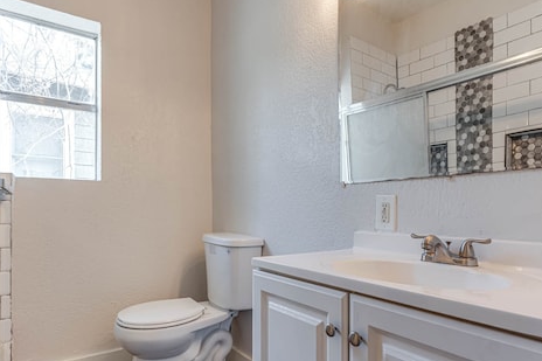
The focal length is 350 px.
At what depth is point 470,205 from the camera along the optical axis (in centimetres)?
100

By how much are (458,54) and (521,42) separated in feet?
0.57

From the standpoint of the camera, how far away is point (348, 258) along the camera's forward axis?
42.3 inches

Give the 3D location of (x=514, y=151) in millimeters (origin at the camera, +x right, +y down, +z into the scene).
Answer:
(649, -76, 917)

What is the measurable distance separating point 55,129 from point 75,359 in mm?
1244

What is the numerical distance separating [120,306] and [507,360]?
1.90 meters

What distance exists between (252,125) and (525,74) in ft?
4.08

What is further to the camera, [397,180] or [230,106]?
[230,106]

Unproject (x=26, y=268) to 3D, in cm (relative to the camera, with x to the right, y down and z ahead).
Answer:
(-119, 43, 169)

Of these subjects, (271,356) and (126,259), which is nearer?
(271,356)

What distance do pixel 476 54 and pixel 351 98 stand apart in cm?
45

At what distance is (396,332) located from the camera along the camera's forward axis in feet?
2.16

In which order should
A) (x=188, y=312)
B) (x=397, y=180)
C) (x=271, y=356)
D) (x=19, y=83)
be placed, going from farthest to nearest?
1. (x=19, y=83)
2. (x=188, y=312)
3. (x=397, y=180)
4. (x=271, y=356)

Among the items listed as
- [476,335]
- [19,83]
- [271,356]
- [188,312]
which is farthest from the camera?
[19,83]

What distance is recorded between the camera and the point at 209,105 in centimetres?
229

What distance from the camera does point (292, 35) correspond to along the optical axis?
5.47ft

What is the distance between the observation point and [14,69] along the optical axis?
1.90 metres

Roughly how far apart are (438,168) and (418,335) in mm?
626

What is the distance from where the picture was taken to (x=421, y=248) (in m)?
1.08

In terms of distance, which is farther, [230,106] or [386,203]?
[230,106]

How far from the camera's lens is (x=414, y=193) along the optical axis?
114 centimetres

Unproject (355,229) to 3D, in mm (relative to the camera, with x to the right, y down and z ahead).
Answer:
(325, 190, 1310)

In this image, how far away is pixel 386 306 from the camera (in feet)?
2.26
